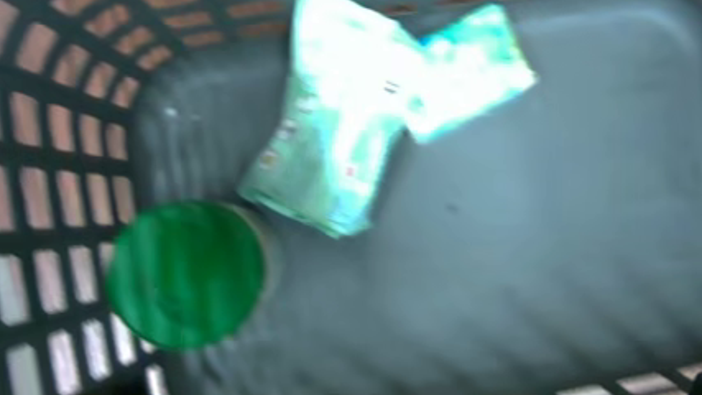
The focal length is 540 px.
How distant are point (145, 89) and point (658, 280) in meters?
0.326

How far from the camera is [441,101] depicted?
29.3 centimetres

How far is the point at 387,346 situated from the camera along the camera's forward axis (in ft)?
1.043

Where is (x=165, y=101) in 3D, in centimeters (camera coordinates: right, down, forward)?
(-10.8, -5.6, 32.5)

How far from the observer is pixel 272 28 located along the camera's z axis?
303 millimetres

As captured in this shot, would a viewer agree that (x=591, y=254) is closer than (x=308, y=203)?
No

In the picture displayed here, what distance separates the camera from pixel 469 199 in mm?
320

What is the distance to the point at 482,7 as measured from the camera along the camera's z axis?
31.0 centimetres

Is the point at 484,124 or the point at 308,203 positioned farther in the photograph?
the point at 484,124

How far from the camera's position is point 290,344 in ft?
1.052

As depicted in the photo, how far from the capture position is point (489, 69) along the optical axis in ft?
0.953

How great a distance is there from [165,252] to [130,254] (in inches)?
0.59

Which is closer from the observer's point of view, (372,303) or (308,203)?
(308,203)

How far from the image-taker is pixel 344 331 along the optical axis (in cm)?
31.9

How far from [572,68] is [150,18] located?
239 millimetres

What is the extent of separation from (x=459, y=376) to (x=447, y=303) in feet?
0.146

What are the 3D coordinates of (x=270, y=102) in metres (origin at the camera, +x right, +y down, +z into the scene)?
(-0.047, -0.056, 0.326)

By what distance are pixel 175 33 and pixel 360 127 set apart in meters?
0.109

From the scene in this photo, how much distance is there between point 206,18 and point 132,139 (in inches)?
3.29

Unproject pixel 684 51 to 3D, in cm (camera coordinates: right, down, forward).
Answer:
(20.8, -9.1, 31.9)

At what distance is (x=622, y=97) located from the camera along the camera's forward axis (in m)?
0.320
